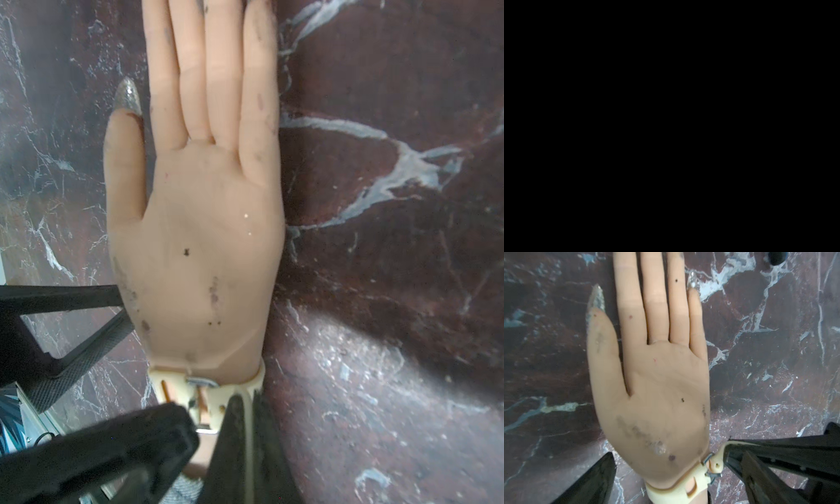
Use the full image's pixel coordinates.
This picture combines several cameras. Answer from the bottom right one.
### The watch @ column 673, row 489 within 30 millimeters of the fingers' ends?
yes

